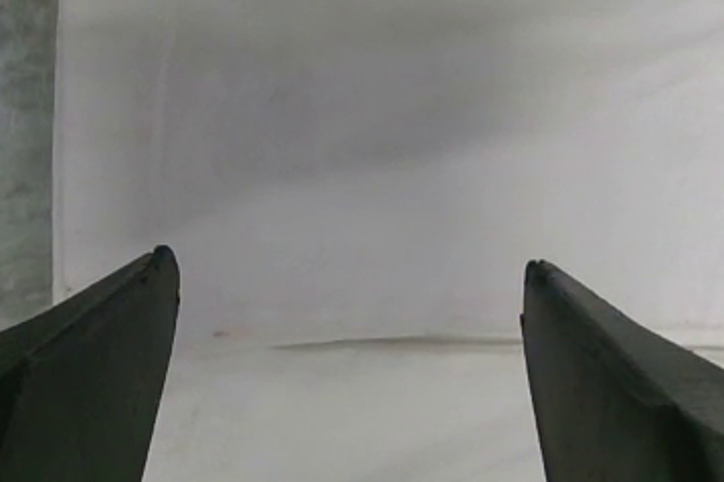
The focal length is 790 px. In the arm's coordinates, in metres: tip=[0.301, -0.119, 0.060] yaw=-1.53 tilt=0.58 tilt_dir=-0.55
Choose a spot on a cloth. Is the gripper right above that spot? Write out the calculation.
Cloth: at (367, 94)
Spot straight below the gripper: (286, 174)
Gap right in the picture ≈ 0.020 m
Gap up in the picture ≈ 0.019 m
Picture right, in the arm's axes = (cos(yaw), sin(yaw)) = (cos(-1.53), sin(-1.53)) = (0.041, -0.999)
Picture up, in the arm's axes = (-sin(yaw), cos(yaw)) = (0.999, 0.041)
Move = gap right × picture right + gap up × picture up = 0.020 × (0.041, -0.999) + 0.019 × (0.999, 0.041) = (0.020, -0.019) m
Goal = tip + move = (0.301, -0.119) + (0.020, -0.019) = (0.321, -0.138) m
Distance to move = √(0.020² + (-0.019)²) = 0.028 m
Lined up (within 0.02 m)? 0.028 ≥ 0.02, so no
